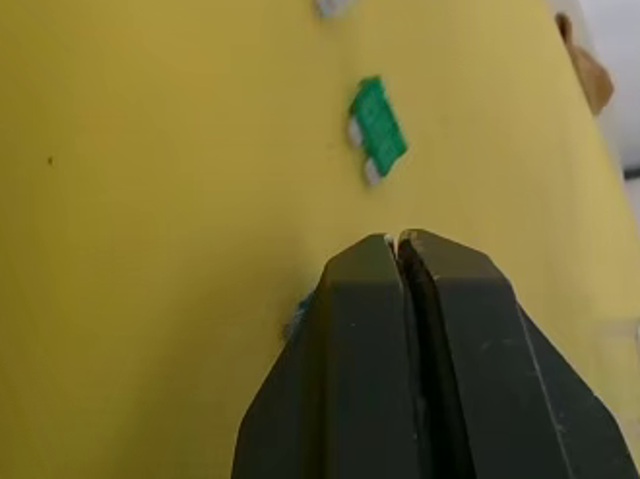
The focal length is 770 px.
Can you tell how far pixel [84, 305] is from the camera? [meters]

about 0.084 m

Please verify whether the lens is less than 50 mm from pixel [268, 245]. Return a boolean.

false

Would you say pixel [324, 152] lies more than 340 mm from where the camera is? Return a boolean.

false

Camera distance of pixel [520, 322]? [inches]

about 2.9 in

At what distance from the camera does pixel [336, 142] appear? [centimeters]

about 15.5 cm

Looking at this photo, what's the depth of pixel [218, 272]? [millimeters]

about 107 mm

